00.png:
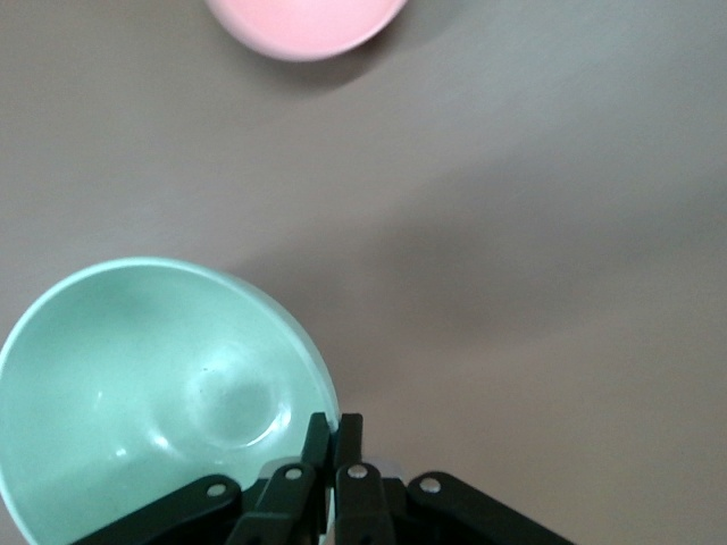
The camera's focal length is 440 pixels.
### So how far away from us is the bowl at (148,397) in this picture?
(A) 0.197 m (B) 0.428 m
(A)

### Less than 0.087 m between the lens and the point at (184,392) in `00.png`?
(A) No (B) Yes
(A)

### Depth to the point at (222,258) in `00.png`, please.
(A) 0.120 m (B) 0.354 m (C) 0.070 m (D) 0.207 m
(B)

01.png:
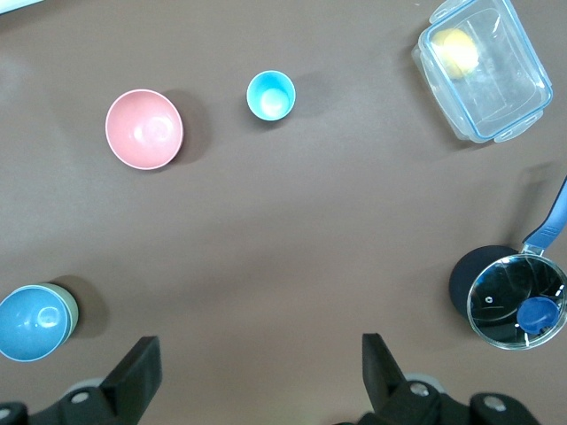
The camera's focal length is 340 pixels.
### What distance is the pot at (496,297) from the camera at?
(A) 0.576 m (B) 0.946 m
(A)

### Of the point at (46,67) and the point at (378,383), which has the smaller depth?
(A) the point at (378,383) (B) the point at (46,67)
(A)

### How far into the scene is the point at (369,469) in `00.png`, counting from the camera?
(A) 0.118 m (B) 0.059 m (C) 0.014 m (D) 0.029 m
(A)

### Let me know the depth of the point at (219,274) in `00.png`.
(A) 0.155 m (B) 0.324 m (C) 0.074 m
(A)

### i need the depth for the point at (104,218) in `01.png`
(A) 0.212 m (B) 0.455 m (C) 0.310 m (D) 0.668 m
(D)

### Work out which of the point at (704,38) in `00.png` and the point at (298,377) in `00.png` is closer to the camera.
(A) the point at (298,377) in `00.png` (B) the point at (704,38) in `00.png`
(A)

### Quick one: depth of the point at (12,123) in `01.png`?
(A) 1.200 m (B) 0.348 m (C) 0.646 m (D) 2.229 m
(C)

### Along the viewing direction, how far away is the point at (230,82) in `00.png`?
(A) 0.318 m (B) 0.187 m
(A)

